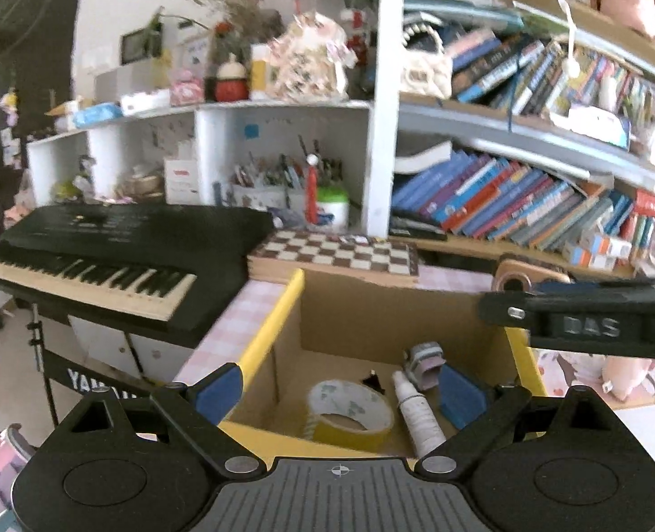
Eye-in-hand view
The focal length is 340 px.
the surface at (138, 67) distance from viewpoint:
0.80 m.
estimated depth of the surface at (267, 357):
0.29 m.
line length the surface at (520, 170) to the surface at (141, 158):
1.13 m.
which nearer the surface at (443, 103) vs the surface at (520, 170):
The surface at (443, 103).
